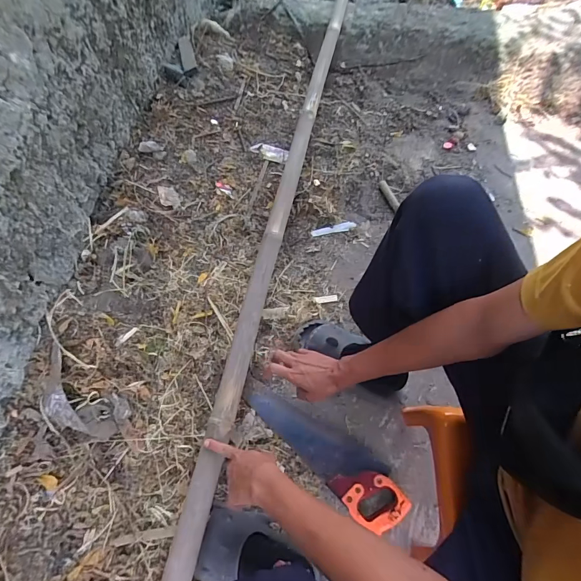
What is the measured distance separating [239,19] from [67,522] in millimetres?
1722

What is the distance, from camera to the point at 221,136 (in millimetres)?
1195

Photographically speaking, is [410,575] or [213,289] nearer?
[410,575]

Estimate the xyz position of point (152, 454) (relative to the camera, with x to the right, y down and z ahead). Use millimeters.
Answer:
(-295, 350, 776)

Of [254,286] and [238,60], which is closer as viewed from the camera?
[254,286]

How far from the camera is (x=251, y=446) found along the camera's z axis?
32.79 inches

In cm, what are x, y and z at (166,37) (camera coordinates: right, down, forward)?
(-43.6, -89.0, 127.6)

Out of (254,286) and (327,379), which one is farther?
(254,286)

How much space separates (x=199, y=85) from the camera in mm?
1241

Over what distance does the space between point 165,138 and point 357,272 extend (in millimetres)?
717

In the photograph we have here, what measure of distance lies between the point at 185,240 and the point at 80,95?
405 mm

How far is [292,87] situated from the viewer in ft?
4.523

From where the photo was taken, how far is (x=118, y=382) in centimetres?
79.1

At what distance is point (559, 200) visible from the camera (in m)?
1.276

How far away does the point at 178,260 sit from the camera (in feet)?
3.156

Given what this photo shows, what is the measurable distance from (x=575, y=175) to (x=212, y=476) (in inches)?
62.12

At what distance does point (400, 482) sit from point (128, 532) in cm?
59.0

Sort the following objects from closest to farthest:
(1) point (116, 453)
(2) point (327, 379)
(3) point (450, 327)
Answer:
(3) point (450, 327) < (2) point (327, 379) < (1) point (116, 453)

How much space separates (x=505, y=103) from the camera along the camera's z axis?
4.943ft

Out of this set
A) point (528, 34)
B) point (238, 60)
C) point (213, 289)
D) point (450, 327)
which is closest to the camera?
point (450, 327)

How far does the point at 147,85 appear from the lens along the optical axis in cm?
117.4

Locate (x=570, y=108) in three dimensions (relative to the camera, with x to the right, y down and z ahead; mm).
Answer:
(1171, -763, 1531)

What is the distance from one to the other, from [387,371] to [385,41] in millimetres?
1454
